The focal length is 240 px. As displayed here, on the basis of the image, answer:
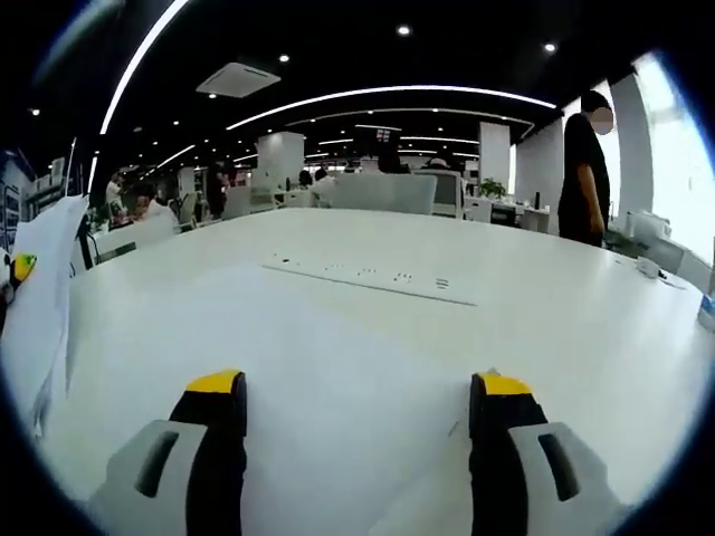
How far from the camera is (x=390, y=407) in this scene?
0.11m

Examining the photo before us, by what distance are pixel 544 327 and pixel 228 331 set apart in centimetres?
28.2

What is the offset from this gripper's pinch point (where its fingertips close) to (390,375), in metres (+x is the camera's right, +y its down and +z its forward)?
(0.009, 0.009, 0.006)

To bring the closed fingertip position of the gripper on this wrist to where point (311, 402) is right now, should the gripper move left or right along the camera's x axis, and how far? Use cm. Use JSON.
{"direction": "left", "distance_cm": 3.7}

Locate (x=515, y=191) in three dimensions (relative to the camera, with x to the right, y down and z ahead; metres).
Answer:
(4.321, -2.187, 5.140)

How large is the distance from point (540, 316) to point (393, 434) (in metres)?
0.19

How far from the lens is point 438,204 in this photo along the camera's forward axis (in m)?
1.94

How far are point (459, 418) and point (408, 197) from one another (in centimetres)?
87.3

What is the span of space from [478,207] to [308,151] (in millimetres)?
4597

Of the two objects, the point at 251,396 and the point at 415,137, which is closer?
the point at 251,396

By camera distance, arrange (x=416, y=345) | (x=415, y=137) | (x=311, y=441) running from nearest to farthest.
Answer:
1. (x=311, y=441)
2. (x=416, y=345)
3. (x=415, y=137)

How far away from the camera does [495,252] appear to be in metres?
0.39

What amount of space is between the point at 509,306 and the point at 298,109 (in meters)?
5.54

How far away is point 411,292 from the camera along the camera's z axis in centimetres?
24.1

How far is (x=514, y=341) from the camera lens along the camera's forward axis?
0.505 feet

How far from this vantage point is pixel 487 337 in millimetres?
162

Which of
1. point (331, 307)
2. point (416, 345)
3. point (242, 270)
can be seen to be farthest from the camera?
point (242, 270)

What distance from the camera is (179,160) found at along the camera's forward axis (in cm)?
454.9

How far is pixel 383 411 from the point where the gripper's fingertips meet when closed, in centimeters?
2.7

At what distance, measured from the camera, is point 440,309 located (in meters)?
0.21

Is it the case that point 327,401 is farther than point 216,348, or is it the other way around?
point 216,348

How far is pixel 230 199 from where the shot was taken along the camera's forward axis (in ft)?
6.91

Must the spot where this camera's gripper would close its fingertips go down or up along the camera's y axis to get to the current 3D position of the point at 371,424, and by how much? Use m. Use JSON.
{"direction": "down", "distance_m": 0.022}

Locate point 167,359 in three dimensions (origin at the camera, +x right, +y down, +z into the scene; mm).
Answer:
(-144, 66, 125)

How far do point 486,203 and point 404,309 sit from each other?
2909 millimetres

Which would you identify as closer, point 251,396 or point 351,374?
point 251,396

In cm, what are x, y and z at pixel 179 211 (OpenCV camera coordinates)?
(-205.1, -68.5, 207.1)
